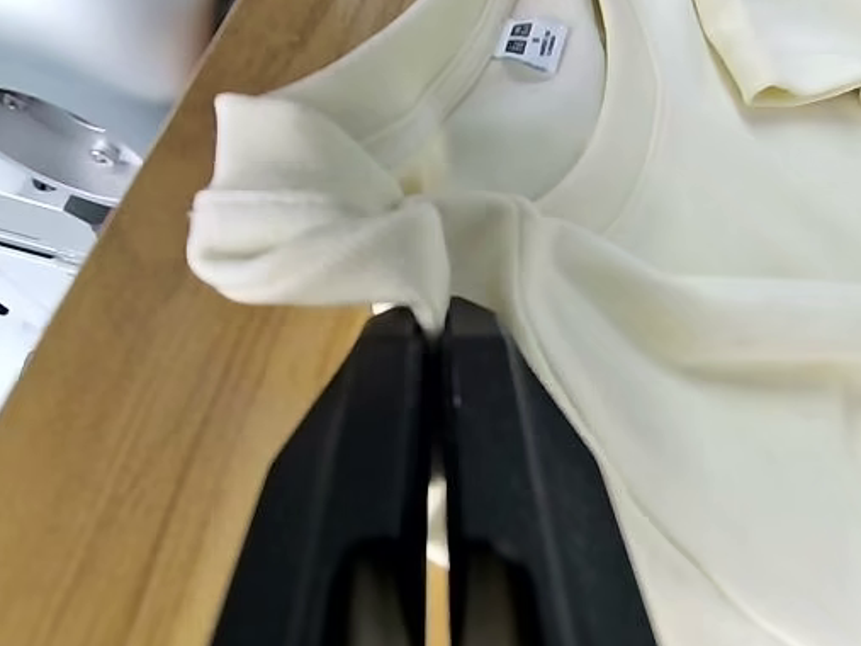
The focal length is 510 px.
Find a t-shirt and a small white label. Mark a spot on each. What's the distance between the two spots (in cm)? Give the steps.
T-shirt: at (680, 215), depth ≈ 14.9 cm
Small white label: at (534, 41), depth ≈ 15.7 cm
Gap across the image ≈ 6.7 cm
Depth gap = 15.7 - 14.9 = 0.8 cm
Straight-line distance = √(gap across the image² + depth gap²) = √(6.7² + 0.8²) = 6.7 cm
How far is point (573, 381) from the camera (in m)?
0.106
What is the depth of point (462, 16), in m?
0.148
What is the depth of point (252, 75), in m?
0.123
